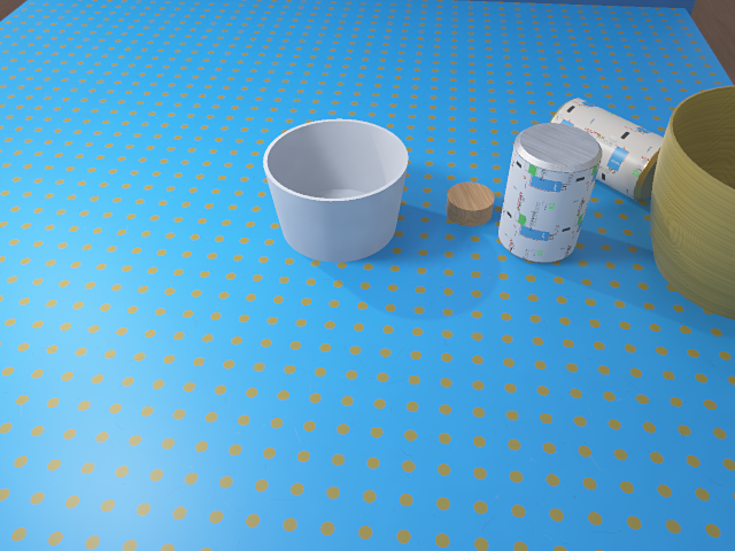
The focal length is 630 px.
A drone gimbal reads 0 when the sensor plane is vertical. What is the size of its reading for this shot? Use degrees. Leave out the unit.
44
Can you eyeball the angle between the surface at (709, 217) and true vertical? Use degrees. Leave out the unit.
4
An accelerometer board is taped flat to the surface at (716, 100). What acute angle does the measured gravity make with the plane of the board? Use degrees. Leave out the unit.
1
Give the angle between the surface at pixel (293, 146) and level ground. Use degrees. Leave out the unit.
84
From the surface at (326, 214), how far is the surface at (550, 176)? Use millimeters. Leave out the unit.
191
